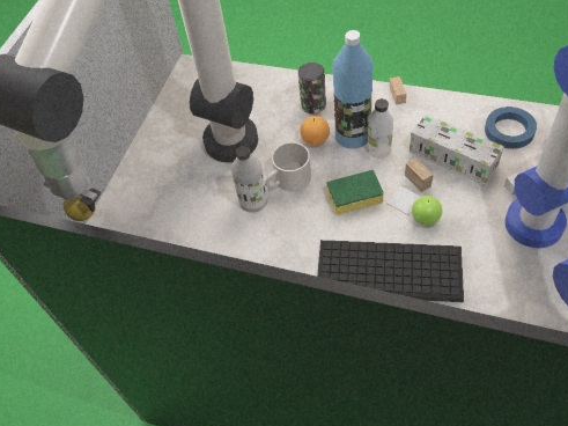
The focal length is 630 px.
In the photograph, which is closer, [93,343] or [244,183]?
[244,183]

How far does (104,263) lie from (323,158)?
64.8cm

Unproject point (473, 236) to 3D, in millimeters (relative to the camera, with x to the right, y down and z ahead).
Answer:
(413, 52, 1390)

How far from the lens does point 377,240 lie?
55.39 inches

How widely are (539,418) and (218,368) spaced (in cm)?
66.1

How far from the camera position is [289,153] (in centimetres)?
152.4

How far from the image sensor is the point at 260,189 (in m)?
1.429

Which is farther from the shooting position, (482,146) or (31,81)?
(482,146)

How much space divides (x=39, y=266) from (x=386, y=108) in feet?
2.656

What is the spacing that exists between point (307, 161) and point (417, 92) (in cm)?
40.3

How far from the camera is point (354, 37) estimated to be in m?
1.333

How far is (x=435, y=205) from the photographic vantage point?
137.6 cm

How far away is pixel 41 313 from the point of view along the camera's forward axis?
7.864 ft

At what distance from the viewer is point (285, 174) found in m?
1.457

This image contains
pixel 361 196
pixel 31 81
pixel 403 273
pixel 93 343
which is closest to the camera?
pixel 31 81

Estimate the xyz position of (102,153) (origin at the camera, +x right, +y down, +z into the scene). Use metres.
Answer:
(-0.438, -0.144, 1.520)

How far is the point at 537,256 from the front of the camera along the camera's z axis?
4.423 feet
